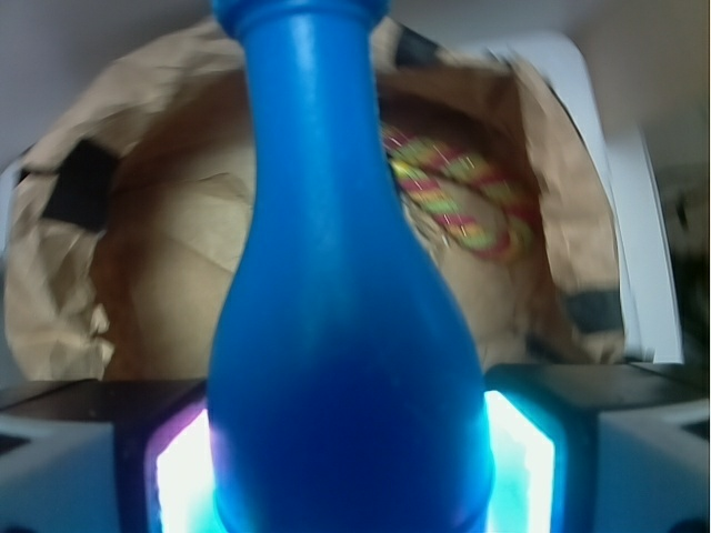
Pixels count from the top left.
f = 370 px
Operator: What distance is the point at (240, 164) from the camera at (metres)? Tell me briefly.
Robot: Roughly 0.237 m.
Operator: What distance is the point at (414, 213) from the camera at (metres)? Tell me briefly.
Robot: Roughly 0.246 m.
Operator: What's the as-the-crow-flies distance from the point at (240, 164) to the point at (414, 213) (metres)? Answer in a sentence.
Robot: The distance is about 0.119 m.
